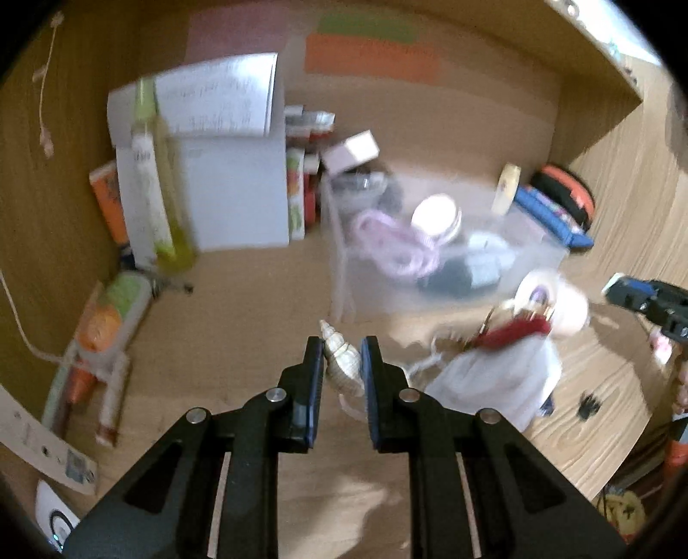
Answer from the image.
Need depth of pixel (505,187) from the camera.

Approximately 41.1 cm.

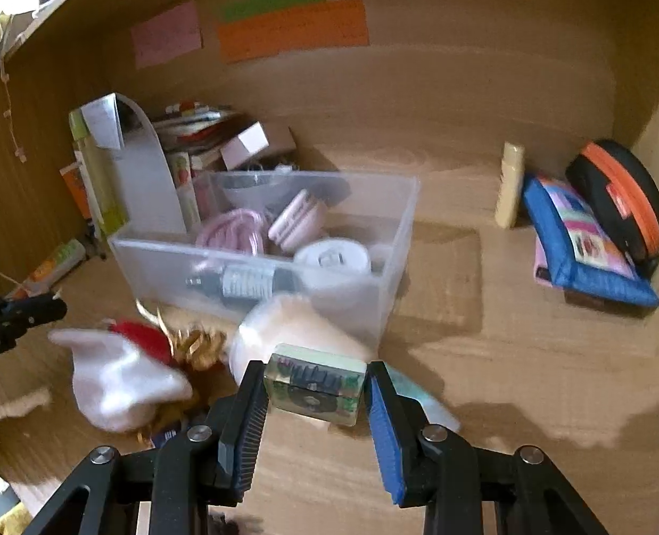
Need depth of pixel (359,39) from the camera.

Approximately 32.8 cm.

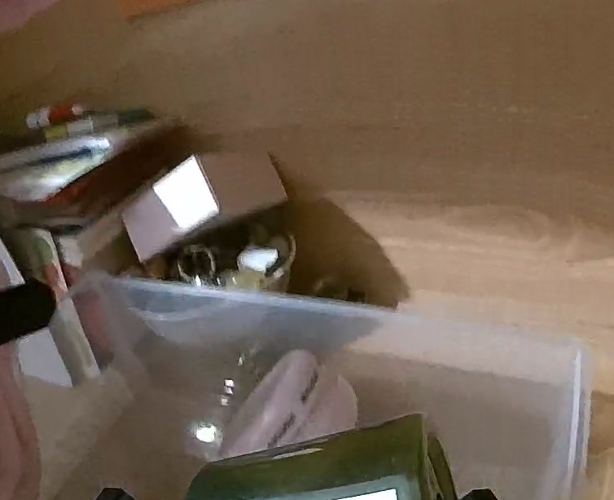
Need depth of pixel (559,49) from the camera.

Approximately 22.0 cm.

